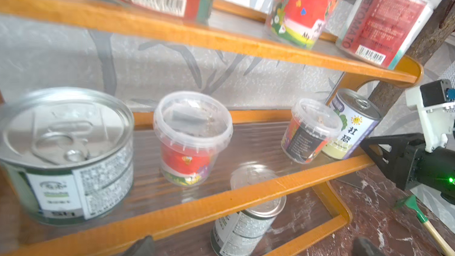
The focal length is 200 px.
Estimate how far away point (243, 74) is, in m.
0.607
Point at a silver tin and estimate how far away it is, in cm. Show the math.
Position in the image: (57, 137)
Opposite edges: (57, 88), (57, 224)
Apparent size = 224 - 88 = 136 px
True size ~ 9.2 cm
Depth = focal length * true size / apparent size = 200 * 9.2 / 136 = 13.5 cm
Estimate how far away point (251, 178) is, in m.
0.254
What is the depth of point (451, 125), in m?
0.280
